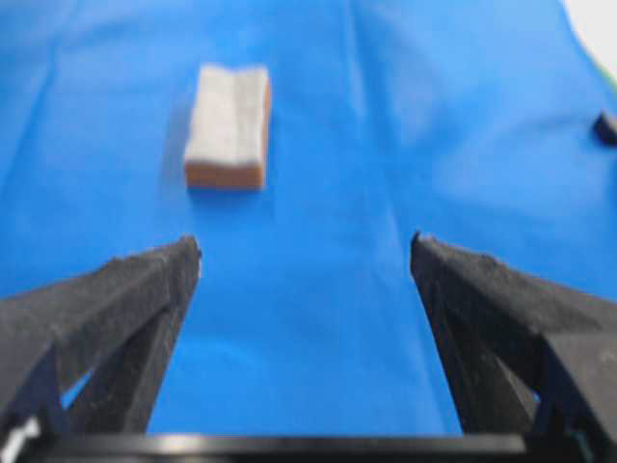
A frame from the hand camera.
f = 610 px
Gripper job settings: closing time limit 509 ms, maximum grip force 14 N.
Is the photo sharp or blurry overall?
Somewhat blurry
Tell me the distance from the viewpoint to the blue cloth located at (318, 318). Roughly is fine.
The range from the camera to the blue cloth located at (318, 318) is 15 inches.
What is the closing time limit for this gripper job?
509 ms
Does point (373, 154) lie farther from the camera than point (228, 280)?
Yes.
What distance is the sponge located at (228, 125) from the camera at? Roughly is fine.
The sponge located at (228, 125) appears at a camera distance of 18 inches.
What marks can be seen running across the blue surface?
Faint creases or fold lines run across it.
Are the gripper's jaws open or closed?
Open
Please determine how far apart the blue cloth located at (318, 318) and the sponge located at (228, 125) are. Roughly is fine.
Measured point to point, the blue cloth located at (318, 318) and the sponge located at (228, 125) are 6 inches apart.
